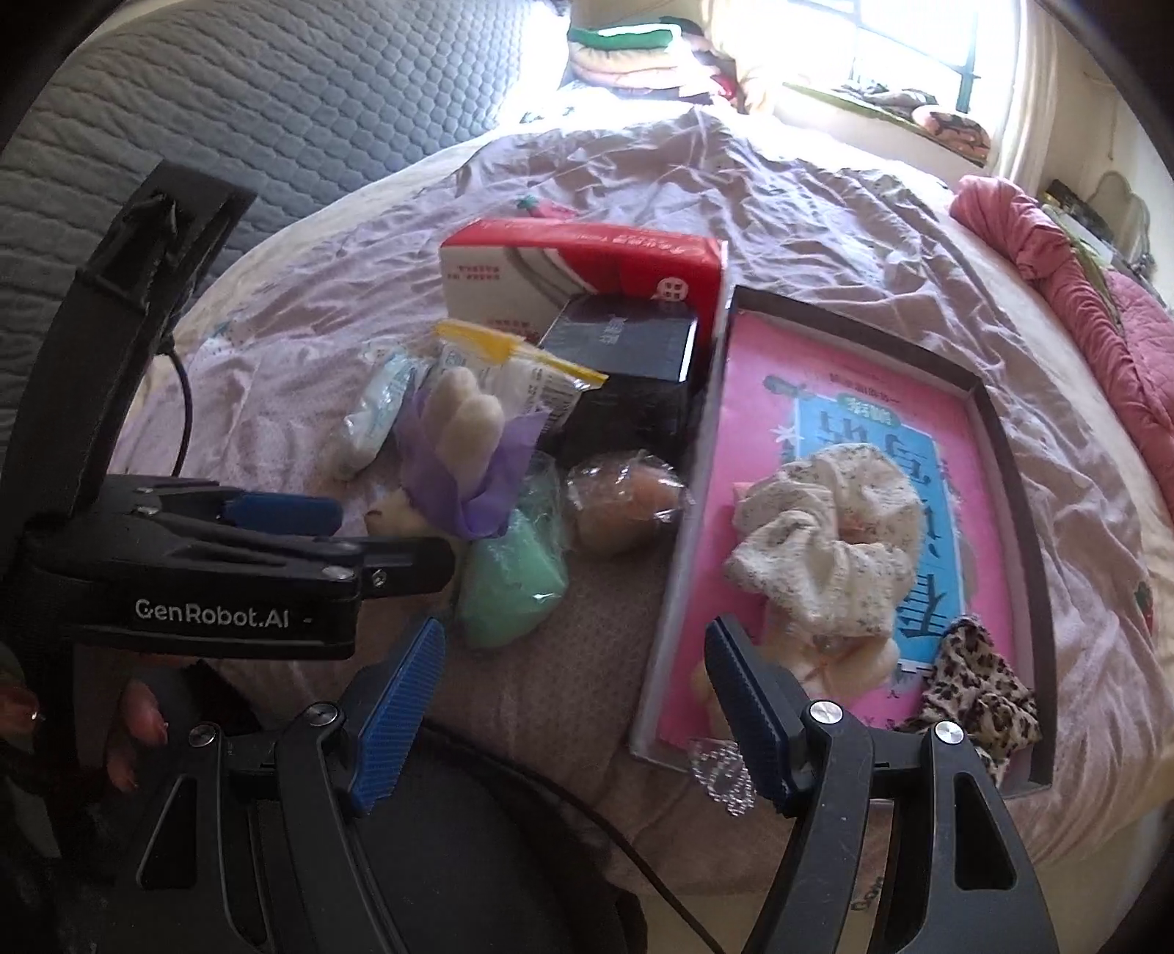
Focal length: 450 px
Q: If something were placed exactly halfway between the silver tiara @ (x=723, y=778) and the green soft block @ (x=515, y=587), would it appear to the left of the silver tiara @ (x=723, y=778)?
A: Yes
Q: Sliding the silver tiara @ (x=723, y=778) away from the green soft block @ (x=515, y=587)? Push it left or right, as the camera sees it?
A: Right
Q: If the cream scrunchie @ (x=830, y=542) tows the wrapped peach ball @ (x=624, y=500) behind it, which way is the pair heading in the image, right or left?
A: Right
